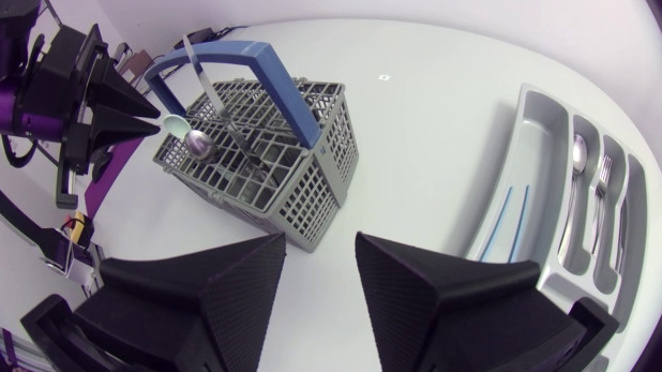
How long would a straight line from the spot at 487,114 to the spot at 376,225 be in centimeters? 24.5 centimetres
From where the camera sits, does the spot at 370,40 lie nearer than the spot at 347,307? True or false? false
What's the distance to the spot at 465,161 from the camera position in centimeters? 27.9 centimetres
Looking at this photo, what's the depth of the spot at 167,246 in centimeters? 33.0 centimetres
